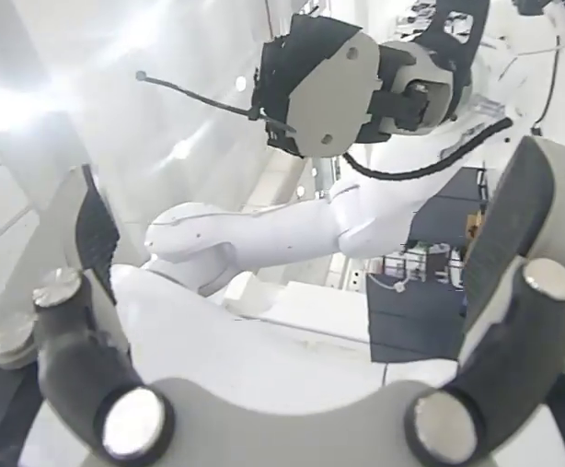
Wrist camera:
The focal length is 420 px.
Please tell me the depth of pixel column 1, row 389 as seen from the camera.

About 9.2 centimetres.

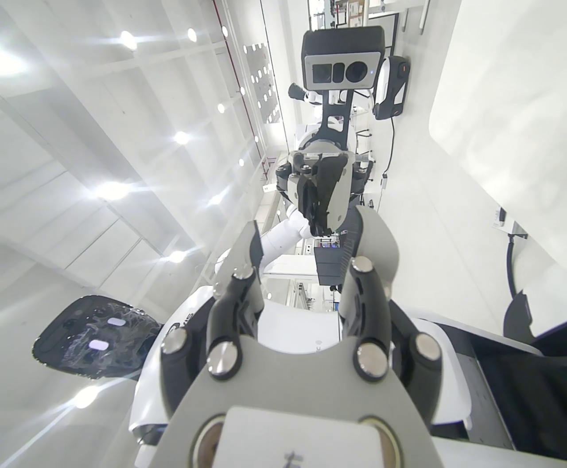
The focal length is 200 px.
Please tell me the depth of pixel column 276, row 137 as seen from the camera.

About 759.0 centimetres.

